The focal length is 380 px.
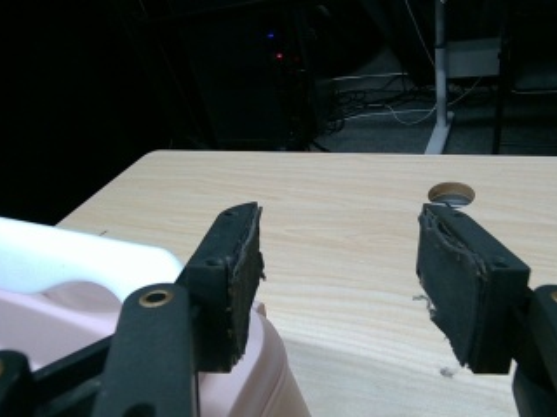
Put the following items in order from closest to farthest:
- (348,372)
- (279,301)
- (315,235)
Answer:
1. (348,372)
2. (279,301)
3. (315,235)

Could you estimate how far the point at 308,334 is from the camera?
32.0 centimetres

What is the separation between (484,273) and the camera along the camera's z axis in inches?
2.63

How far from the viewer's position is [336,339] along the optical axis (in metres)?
0.309

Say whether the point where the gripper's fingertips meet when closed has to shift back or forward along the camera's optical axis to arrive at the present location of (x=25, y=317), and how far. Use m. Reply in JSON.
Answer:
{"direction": "forward", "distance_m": 0.103}

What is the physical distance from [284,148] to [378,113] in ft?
1.949

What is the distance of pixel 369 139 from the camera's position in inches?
68.95

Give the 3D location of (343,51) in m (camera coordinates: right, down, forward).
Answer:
(0.364, -0.876, 2.076)

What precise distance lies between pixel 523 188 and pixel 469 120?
1.462 meters

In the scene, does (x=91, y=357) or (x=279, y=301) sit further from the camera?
(x=279, y=301)

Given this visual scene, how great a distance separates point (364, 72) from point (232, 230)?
2249 mm

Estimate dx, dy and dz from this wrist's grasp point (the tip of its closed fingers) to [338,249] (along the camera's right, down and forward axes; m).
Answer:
(0.045, 0.036, 0.278)

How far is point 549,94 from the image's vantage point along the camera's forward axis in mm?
968

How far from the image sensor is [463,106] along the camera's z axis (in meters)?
1.761

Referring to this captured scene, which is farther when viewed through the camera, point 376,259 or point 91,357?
point 376,259

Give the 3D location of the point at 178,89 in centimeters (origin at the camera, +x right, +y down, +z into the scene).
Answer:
(-38.1, -45.8, 148.0)

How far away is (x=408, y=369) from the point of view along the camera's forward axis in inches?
10.71

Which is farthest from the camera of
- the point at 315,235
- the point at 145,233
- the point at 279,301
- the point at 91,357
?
the point at 145,233

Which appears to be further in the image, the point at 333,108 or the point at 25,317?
the point at 333,108

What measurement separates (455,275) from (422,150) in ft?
5.315

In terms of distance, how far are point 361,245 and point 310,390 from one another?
0.508ft

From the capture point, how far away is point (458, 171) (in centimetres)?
43.6

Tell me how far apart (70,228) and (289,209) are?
13.18 inches

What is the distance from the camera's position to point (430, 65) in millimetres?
1831

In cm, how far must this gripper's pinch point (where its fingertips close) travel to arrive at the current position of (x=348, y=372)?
21.2

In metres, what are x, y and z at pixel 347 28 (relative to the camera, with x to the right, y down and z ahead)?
(0.366, -0.955, 1.975)

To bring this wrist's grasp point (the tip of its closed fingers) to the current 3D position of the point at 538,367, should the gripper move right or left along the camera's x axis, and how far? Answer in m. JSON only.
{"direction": "right", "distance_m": 0.026}
